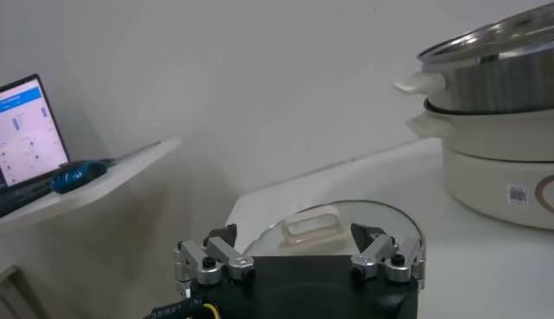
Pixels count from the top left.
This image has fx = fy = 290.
depth from camera for the handle at (424, 83)
Answer in centimetres. Return JSON. Answer: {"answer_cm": 35.3}
The handle at (424, 83) — how long is it? Answer in centimetres. Return JSON. Answer: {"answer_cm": 6.9}
